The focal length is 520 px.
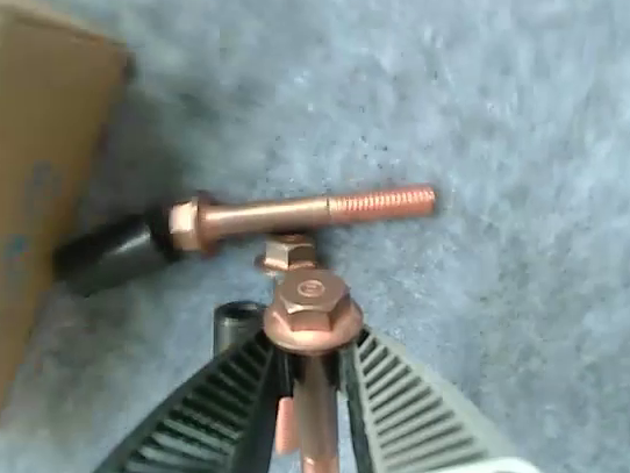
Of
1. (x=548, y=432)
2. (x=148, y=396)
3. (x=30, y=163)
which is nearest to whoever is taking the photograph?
(x=30, y=163)

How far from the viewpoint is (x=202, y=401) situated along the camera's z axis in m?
0.098

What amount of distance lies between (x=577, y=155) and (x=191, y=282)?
0.421 ft

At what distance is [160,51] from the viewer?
6.62 inches

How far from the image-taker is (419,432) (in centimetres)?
8.9

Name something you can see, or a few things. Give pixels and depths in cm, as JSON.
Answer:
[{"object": "loose bolt", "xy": [307, 213], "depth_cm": 16.2}, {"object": "black sleeve", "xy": [111, 256], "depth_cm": 17.1}]

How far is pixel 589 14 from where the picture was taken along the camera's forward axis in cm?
14.2

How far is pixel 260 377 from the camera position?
108 millimetres

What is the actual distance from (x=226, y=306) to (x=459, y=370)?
0.080m

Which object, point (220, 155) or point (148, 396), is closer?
point (220, 155)

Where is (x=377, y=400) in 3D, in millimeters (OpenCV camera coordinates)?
(12, 31, 99)

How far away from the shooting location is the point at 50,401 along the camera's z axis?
203mm

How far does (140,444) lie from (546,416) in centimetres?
13.0

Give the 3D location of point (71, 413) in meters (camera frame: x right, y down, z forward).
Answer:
(-0.093, 0.067, 0.202)

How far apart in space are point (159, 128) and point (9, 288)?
0.217 ft

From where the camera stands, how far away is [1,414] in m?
0.196

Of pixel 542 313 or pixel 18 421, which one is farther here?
pixel 18 421

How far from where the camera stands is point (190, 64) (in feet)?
0.549
